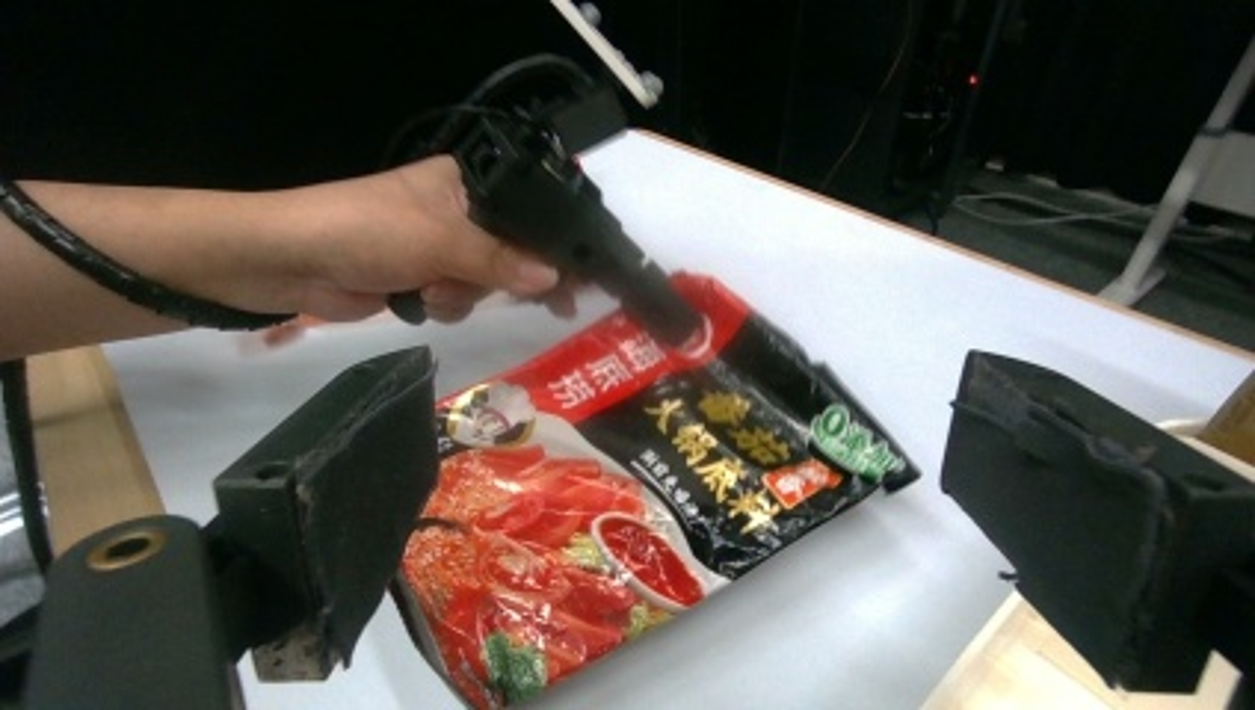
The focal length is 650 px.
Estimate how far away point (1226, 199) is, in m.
1.33
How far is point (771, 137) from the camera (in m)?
1.56
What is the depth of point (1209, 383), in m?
0.35
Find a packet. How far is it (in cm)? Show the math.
Pixel: (646, 462)
Edges: (401, 598), (813, 364)
Apparent size = sqrt((813 - 401)^2 + (598 - 364)^2) = 474 px
Actual size ≈ 19.9 cm
Distance = focal length * actual size / apparent size = 650 * 19.9 / 474 = 27.3 cm
